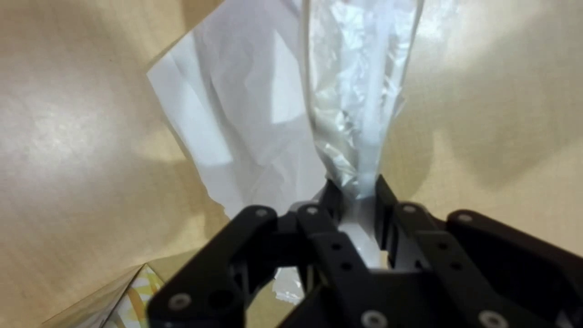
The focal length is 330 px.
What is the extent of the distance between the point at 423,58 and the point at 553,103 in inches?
4.61

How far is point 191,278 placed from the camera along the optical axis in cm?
9.0

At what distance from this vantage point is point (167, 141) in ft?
0.802

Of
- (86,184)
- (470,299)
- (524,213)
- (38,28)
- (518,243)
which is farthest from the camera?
(524,213)

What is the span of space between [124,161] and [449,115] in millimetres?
248

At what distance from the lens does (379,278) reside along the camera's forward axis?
0.280 feet

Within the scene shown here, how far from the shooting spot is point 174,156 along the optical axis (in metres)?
0.248

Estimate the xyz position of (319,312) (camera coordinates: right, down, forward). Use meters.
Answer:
(0.006, 0.036, 0.082)

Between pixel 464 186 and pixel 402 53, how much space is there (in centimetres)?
17.8

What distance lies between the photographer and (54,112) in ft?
0.759

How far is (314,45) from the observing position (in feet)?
0.464

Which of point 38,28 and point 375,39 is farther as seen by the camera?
point 38,28

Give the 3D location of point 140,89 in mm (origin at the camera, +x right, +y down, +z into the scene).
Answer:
(-106, -52, 232)

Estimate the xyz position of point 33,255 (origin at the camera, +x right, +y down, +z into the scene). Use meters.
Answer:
(-0.204, 0.071, 0.262)

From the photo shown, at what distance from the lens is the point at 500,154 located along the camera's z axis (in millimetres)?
274

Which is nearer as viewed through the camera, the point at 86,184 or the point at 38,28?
the point at 38,28

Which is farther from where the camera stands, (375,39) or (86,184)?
(86,184)

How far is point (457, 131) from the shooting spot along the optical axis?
264 millimetres

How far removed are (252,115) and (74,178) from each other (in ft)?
0.455

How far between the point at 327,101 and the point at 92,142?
7.29 inches

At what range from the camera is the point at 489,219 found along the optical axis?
0.393 ft

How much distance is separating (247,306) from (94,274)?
23.8 cm

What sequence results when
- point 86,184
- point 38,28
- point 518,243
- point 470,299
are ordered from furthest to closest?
point 86,184 → point 38,28 → point 518,243 → point 470,299
